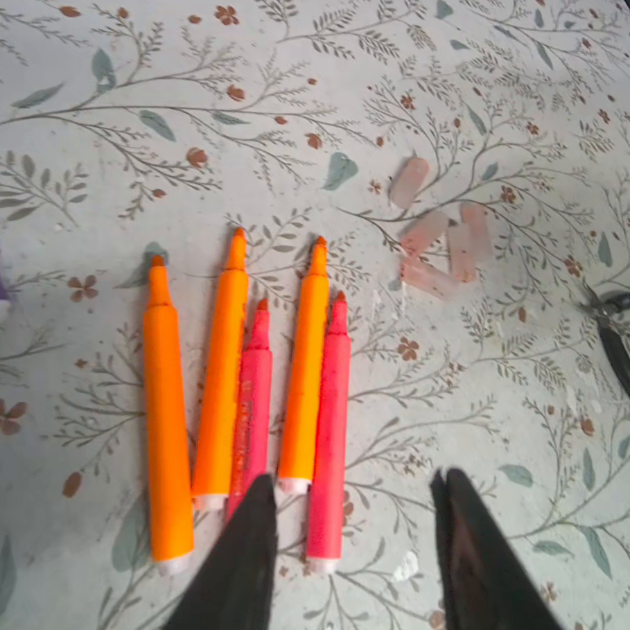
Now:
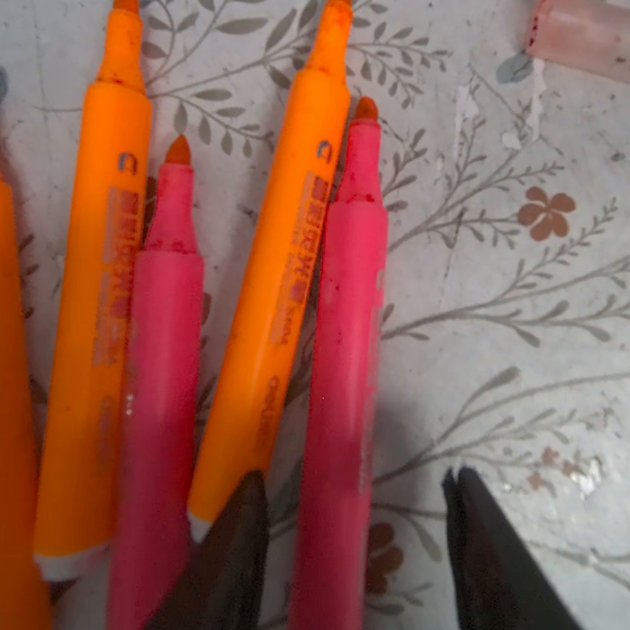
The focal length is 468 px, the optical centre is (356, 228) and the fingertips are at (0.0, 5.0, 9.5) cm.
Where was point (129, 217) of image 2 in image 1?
[242, 333]
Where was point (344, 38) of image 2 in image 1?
[326, 261]
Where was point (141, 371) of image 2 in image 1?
[252, 407]
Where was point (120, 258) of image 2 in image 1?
[240, 352]
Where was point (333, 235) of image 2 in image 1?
[329, 350]
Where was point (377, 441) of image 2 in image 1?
[346, 450]
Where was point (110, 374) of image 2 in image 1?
[234, 409]
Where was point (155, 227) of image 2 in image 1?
[255, 339]
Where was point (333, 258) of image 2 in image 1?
[329, 361]
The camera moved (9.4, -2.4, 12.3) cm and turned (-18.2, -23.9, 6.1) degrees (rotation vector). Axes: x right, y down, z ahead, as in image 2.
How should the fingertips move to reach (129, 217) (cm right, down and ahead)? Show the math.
In image 1: (242, 333)
Lens distortion: small
Without the rotation = (242, 333) rotated by (18.2, 23.9, -6.1) degrees = (445, 181)
Parallax in x = 445 − 129 = 316 px
Pixels from centre = 445 − 356 = 89 px
Depth = (focal length × move right − pixels from centre × move ahead) / parallax = (468 × 9.4 − 89 × 12.3) / 316 = (4399.2 − 1094.7) / 316 = 3304.5 / 316 = 10.5 cm
Right of the camera = (x − centre x) × depth / focal length = (129 − 356) × 10.5 / 468 = -5.1 cm
Down from the camera = (y − centre y) × depth / focal length = (217 − 228) × 10.5 / 468 = -0.2 cm
From the fingertips = (right, down, depth) − fingertips = (-5.1, -0.2, 10.5) − (0.0, 5.0, 9.5) = (-5.1, -5.2, 1.0) cm
If I closed now, would that point be between the fingertips? no
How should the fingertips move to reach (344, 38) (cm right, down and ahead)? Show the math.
In image 1: (326, 261)
Lens distortion: small
Without the rotation = (326, 261) rotated by (18.2, 23.9, -6.1) degrees = (528, 97)
Parallax in x = 528 − 344 = 184 px
Pixels from centre = 528 − 356 = 172 px
Depth = (focal length × move right − pixels from centre × move ahead) / parallax = (468 × 9.4 − 172 × 12.3) / 184 = (4399.2 − 2115.6) / 184 = 2283.6 / 184 = 12.4 cm
Right of the camera ≈ -0.3 cm
Down from the camera ≈ -4.7 cm
From the fingertips = (right, down, depth) − fingertips = (-0.3, -4.7, 12.4) − (0.0, 5.0, 9.5) = (-0.3, -9.7, 2.9) cm
If I closed now, would that point be between the fingertips? no
